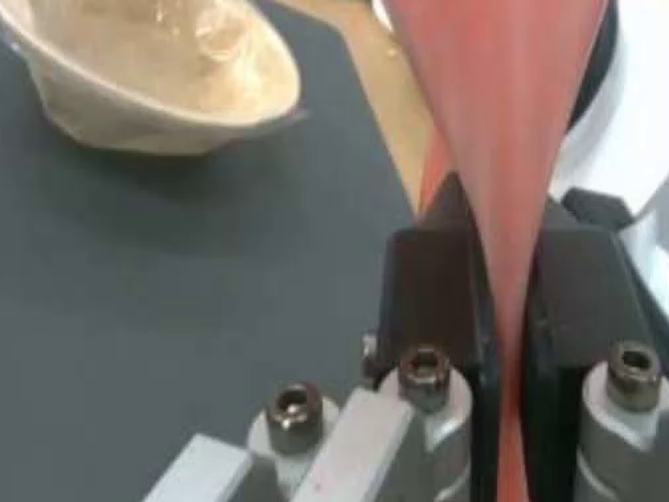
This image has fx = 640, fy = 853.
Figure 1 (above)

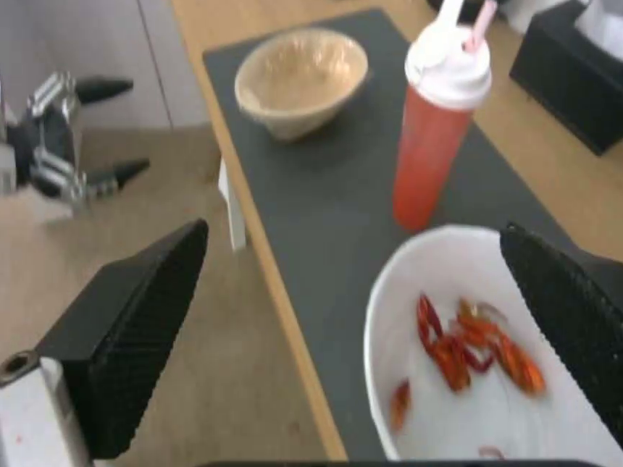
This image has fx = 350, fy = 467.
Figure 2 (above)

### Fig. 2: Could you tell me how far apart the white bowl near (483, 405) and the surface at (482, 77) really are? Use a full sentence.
The distance from the white bowl near (483, 405) to the surface at (482, 77) is 26.9 centimeters.

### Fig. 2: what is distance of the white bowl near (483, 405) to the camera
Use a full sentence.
The white bowl near (483, 405) lies at roughly 38.9 centimeters from the camera.

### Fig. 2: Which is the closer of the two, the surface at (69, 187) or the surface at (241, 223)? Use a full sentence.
Between the surface at (69, 187) and the surface at (241, 223), the one that comes first in depth is the surface at (69, 187).

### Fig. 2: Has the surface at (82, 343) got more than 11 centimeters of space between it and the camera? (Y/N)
N

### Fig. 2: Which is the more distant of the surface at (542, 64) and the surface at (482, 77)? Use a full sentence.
Comparing how far the surface at (542, 64) and the surface at (482, 77) are from the camera, the farther is the surface at (542, 64).

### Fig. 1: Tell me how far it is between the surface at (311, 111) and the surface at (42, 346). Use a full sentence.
The surface at (311, 111) and the surface at (42, 346) are 33.2 centimeters apart.

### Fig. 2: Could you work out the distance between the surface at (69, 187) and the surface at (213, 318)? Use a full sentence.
The direct distance between the surface at (69, 187) and the surface at (213, 318) works out to 93.3 centimeters.

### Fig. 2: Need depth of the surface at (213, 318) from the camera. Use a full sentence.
The image puts the surface at (213, 318) at a depth of 125.5 centimeters.

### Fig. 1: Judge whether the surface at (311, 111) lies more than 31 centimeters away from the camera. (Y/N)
Y

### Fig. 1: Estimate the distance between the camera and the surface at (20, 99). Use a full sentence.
The distance from the camera to the surface at (20, 99) is 45.2 centimeters.

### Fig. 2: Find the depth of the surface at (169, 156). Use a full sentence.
Seen from the camera, the surface at (169, 156) lies at a depth of 160.4 centimeters.

